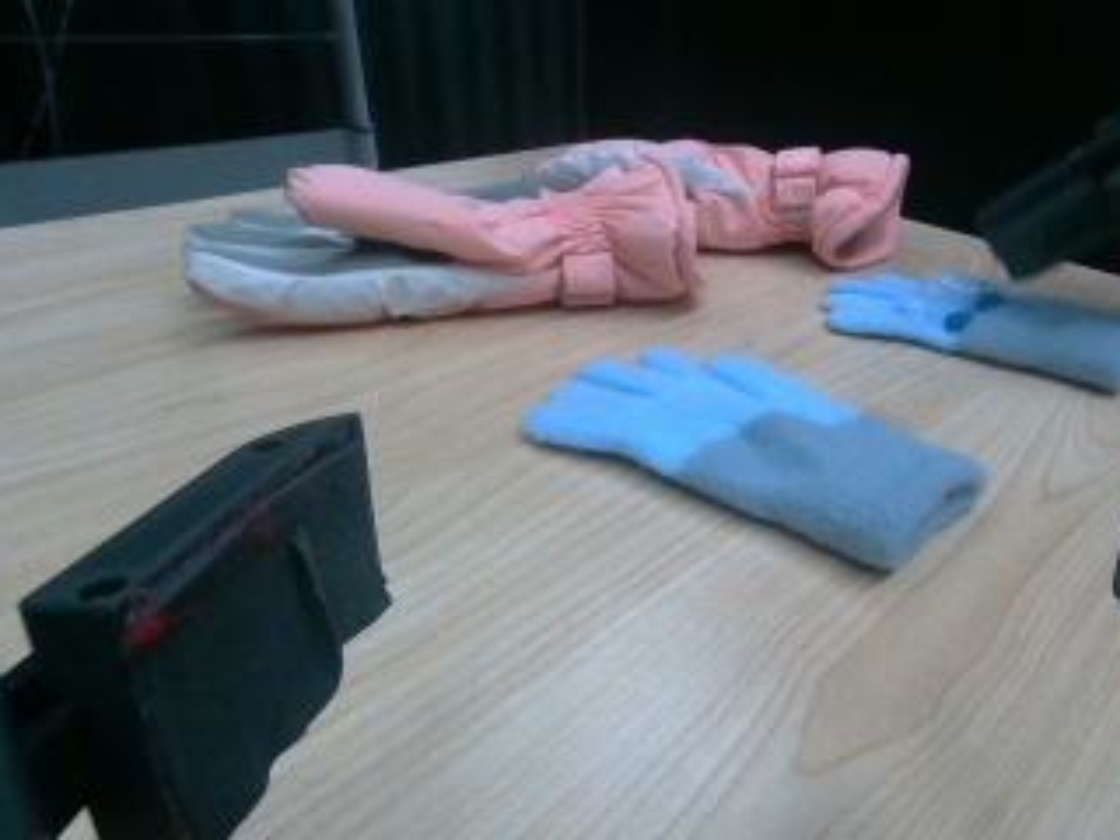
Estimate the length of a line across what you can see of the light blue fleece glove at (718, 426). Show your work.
Actual size: about 13.1 cm
Opposite edges: (577, 373), (957, 517)
Apparent size = sqrt((957 - 577)^2 + (517 - 373)^2) = 406 px
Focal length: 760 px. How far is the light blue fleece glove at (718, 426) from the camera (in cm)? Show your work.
Distance from the camera = focal length * actual size / apparent size = 760 * 13.1 / 406 = 24.5 cm
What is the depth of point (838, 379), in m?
0.29
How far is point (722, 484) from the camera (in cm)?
21.3
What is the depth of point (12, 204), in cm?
132.6
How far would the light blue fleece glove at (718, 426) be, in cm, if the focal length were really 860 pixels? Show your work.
Distance from the camera = focal length * actual size / apparent size = 860 * 13.1 / 406 = 27.7 cm
